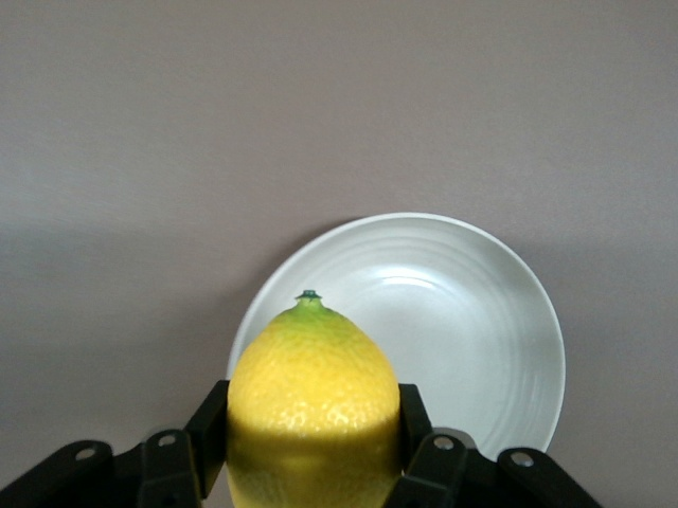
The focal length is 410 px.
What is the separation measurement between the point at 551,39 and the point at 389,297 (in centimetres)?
19.5

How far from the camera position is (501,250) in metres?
0.233

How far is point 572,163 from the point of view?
266 mm

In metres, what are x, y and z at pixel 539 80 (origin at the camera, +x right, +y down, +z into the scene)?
(0.126, -0.113, 0.260)

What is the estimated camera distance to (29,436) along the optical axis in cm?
22.7

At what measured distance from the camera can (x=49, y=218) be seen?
0.222 m

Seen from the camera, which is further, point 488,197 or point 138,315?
point 488,197

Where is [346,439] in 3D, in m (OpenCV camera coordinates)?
(0.001, 0.050, 0.112)

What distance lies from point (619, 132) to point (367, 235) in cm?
18.9

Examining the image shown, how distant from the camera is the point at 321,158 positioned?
0.243 m

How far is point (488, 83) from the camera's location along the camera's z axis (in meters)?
0.255

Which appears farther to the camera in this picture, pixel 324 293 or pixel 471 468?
pixel 324 293

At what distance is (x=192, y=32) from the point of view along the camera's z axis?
0.228m

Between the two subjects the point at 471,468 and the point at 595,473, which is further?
the point at 595,473

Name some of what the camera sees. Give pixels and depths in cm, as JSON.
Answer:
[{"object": "beige plate", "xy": [477, 319], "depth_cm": 25.1}, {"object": "lemon", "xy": [315, 397], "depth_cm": 11.3}]

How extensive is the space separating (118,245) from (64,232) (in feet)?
0.094

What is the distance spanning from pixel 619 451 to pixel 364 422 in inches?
10.49

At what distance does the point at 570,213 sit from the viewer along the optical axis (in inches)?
10.55
